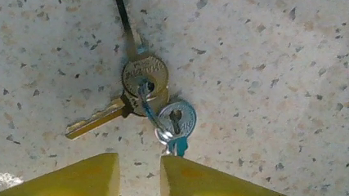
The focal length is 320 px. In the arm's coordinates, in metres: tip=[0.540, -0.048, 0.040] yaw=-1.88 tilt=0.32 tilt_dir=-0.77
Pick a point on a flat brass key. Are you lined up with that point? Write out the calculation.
Flat brass key: at (94, 120)
Going straight down, the gripper lands at: (130, 135)
Offset right in the picture ≈ -0.013 m
Offset up in the picture ≈ 0.007 m
Picture right, in the arm's axes = (cos(yaw), sin(yaw)) = (cos(-1.88), sin(-1.88)) = (-0.304, -0.953)
Picture up, in the arm's axes = (-sin(yaw), cos(yaw)) = (0.953, -0.304)
Move = offset right * picture right + offset up * picture up = -0.013 * (-0.304, -0.953) + 0.007 * (0.953, -0.304) = (0.011, 0.010) m
Goal = tip + move = (0.540, -0.048) + (0.011, 0.010) = (0.551, -0.038) m
Length of the move = sqrt(0.011^2 + 0.010^2) = 0.015 m
Lined up (within 0.02 m)? 0.015 < 0.02, so yes
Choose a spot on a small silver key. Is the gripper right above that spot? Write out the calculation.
Small silver key: at (176, 119)
Going straight down, the gripper lands at: (130, 135)
Offset right in the picture ≈ 0.017 m
Offset up in the picture ≈ 0.007 m
Picture right, in the arm's axes = (cos(yaw), sin(yaw)) = (cos(-1.88), sin(-1.88)) = (-0.304, -0.953)
Picture up, in the arm's axes = (-sin(yaw), cos(yaw)) = (0.953, -0.304)
Move = offset right * picture right + offset up * picture up = 0.017 * (-0.304, -0.953) + 0.007 * (0.953, -0.304) = (0.002, -0.018) m
Goal = tip + move = (0.540, -0.048) + (0.002, -0.018) = (0.542, -0.066) m
Length of the move = sqrt(0.002^2 + (-0.018)^2) = 0.018 m
Lined up (within 0.02 m)? 0.018 < 0.02, so yes
